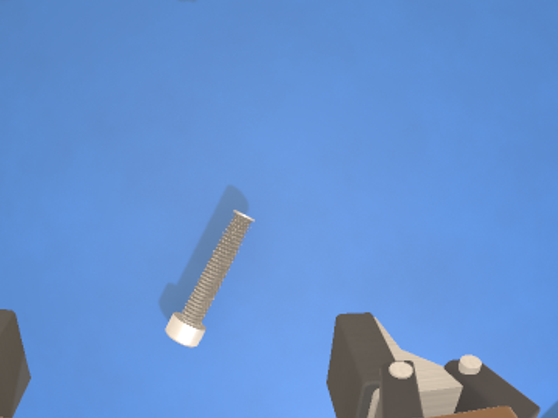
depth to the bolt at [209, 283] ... 9.4 in.
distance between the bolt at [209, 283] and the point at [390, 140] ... 4.7 in.
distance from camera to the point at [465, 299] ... 9.9 in.
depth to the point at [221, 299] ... 9.9 in.
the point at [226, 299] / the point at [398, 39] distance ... 6.7 in.
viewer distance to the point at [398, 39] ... 10.1 in.
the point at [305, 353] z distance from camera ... 9.9 in.
